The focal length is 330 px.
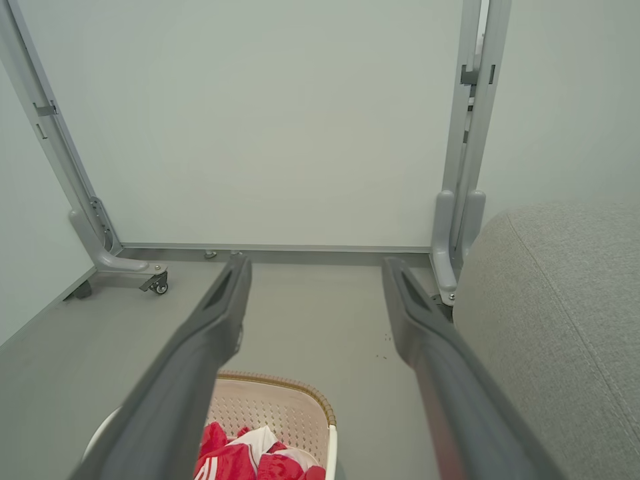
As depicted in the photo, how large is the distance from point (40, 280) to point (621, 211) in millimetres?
1073

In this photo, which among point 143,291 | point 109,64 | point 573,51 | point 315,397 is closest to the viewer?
point 315,397

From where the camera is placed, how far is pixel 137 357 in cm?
70.6

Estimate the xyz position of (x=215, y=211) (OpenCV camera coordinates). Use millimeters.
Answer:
(-289, -77, 889)

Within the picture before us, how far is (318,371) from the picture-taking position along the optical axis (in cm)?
64.8

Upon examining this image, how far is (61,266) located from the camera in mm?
771

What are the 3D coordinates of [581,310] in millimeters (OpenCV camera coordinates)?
(239, 64, 305)

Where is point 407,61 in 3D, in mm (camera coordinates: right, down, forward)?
(173, -353, 650)

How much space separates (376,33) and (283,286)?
0.618m

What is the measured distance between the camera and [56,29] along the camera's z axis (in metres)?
0.684

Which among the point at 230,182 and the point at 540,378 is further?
the point at 230,182

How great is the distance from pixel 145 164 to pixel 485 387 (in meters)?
0.944

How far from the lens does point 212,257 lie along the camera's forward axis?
1.023m

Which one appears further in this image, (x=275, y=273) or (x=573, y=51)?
(x=275, y=273)

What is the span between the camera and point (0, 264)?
63.0 centimetres

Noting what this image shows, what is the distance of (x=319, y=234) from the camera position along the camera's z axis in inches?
34.70

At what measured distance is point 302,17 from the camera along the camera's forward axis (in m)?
0.632

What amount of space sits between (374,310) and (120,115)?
0.779 metres

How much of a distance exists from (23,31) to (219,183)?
55.0 centimetres

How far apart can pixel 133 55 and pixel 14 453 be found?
824 mm

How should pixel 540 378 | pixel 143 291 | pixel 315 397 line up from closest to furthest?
1. pixel 540 378
2. pixel 315 397
3. pixel 143 291

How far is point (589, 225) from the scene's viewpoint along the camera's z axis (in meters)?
0.391
